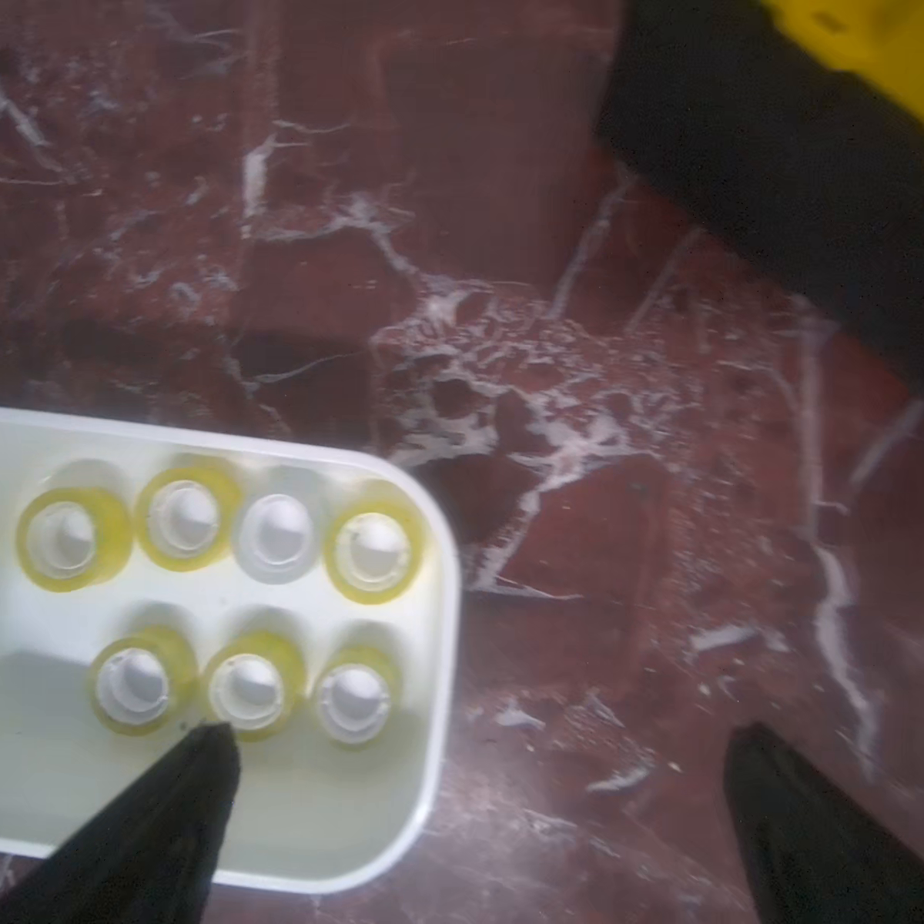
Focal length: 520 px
The fingertips would draw level with the yellow tape roll at pixel column 76, row 521 after a forward move of 16.7cm.
